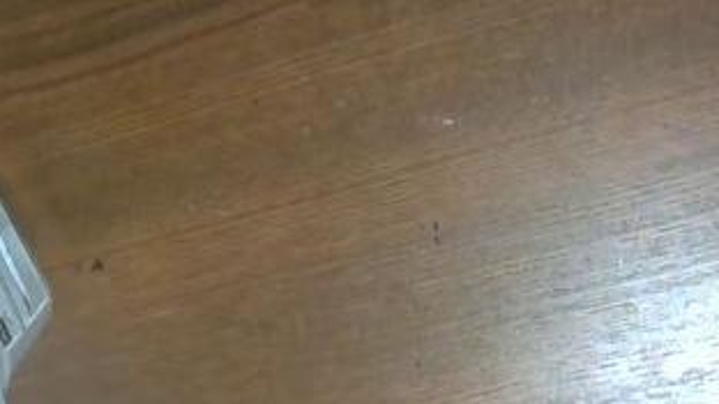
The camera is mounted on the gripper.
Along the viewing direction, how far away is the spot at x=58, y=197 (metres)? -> Around 0.30 m
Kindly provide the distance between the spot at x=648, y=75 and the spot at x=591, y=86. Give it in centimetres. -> Around 2 cm
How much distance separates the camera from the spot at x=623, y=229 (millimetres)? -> Around 322 mm
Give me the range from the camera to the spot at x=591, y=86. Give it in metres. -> Around 0.31 m
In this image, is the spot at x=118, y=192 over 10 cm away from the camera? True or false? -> True
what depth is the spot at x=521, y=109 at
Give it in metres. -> Around 0.31 m
